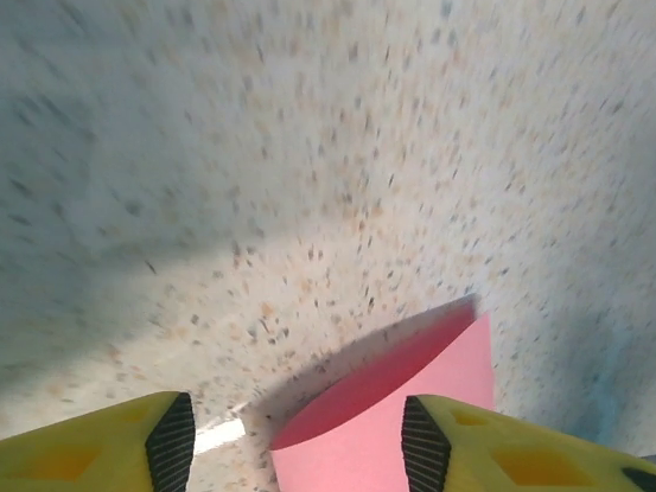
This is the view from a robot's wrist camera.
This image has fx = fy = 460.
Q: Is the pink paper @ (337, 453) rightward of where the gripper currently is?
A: yes
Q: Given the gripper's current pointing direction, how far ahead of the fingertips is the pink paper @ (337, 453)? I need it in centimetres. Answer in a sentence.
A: In the gripper's forward direction, the gap from the tips to the pink paper @ (337, 453) measures 2.5 cm.
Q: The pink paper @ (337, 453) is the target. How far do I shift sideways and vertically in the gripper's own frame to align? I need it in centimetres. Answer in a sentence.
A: The in-plane displacement from the gripper axis to the pink paper @ (337, 453) amounts to 1.2 cm to the right and 4.3 cm down.
